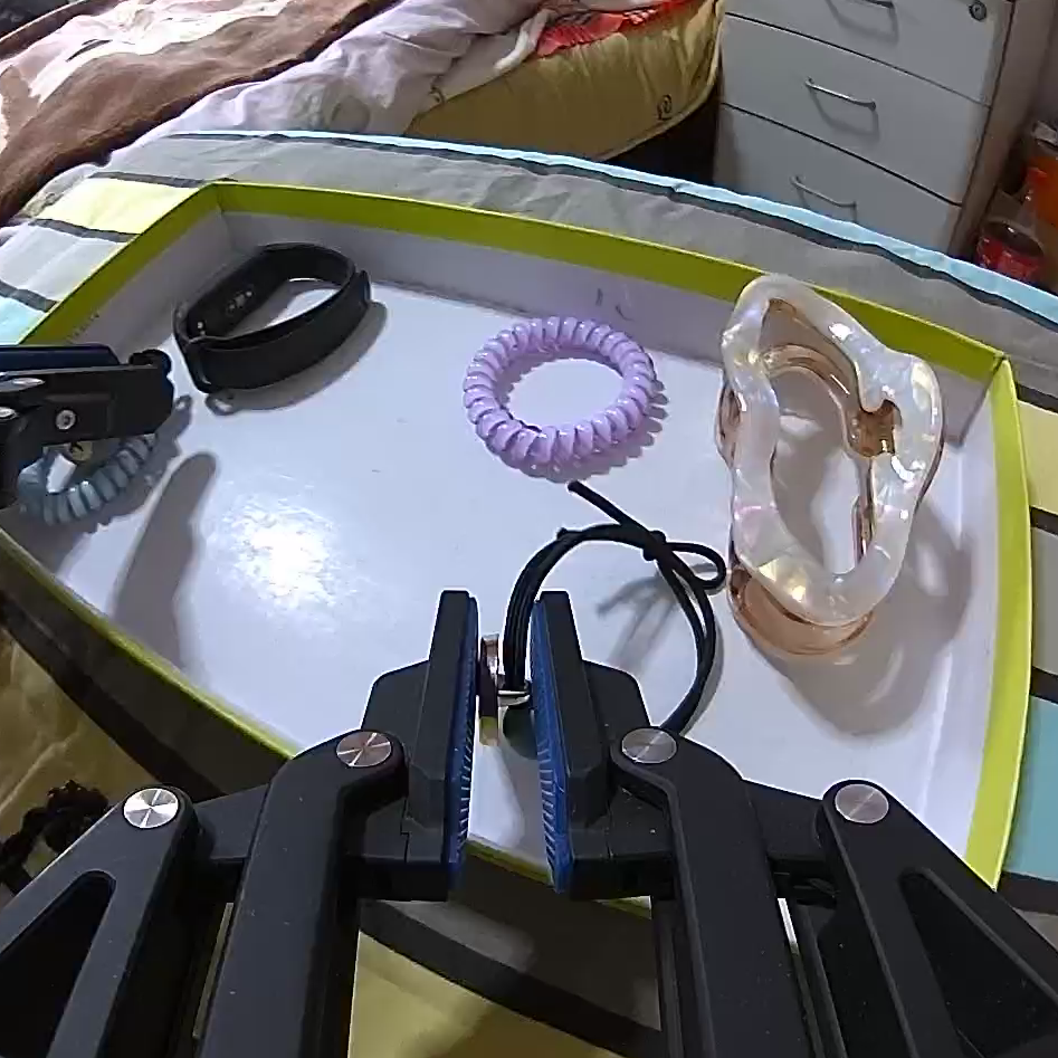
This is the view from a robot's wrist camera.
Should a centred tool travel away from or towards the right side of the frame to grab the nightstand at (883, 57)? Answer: Towards.
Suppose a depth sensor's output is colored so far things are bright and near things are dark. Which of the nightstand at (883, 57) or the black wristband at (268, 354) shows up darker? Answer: The black wristband.
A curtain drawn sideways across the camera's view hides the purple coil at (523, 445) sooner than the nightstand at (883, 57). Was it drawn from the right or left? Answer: Left.
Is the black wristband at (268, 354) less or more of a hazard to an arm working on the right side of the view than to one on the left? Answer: Less.
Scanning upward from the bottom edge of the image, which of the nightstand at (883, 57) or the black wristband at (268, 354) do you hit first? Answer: The black wristband.
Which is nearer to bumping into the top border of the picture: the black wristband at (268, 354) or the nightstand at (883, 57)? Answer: The nightstand.
